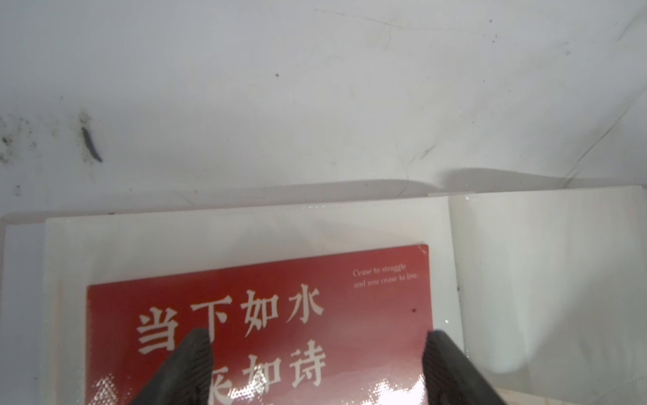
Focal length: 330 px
Please compute the straight-line distance between the spot at pixel x=32, y=256 and the spot at pixel x=297, y=387. I need it in inches. Answer: 4.3 inches
Less than 9 inches from the camera: is that where the spot at pixel x=40, y=326 is? (Y/N) Answer: Y
In this picture, how far from the camera is the spot at pixel x=602, y=121? I need it in inches. Answer: 9.6 inches
